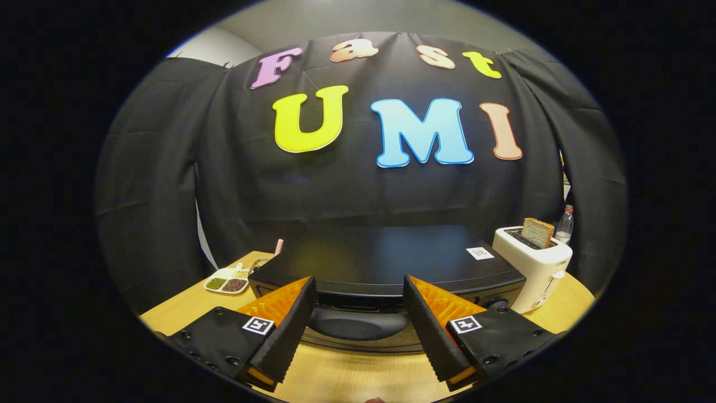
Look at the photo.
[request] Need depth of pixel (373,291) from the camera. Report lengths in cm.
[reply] about 15.3 cm
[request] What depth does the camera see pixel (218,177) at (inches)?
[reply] about 26.3 in
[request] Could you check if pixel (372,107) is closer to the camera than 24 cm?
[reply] no
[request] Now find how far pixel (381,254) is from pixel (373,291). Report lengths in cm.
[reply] about 8.5 cm
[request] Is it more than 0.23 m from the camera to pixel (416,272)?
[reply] no
